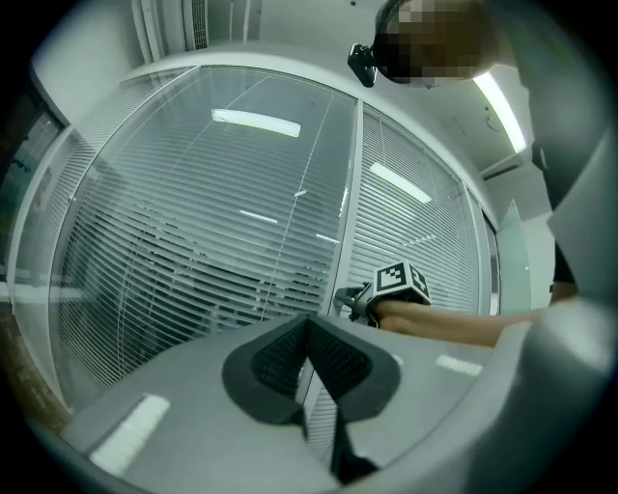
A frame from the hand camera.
Between point (255, 231) and point (244, 124), which is at greater depth?
=> point (244, 124)
Point (350, 236) and point (379, 203): which of them is farther from the lens?
=> point (379, 203)
Need depth of point (187, 339) from the camera.
=> approx. 10 inches
How far does point (350, 236) sit from point (407, 238)?
=> approx. 11 inches
